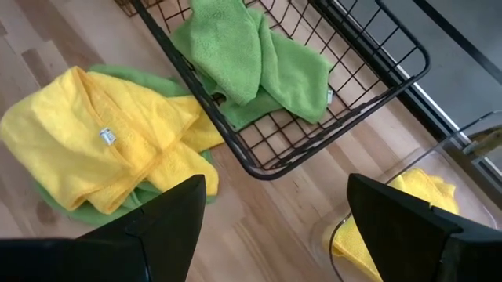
If the frame stays fixed, which way must the picture move to put the small white tag at pixel (107, 134) in the centre, right or left? Answer in JSON.
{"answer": "right"}
To keep the small white tag at pixel (107, 134) in the shot while discarding one half, left or right, which half goes? Answer in JSON.
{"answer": "right"}
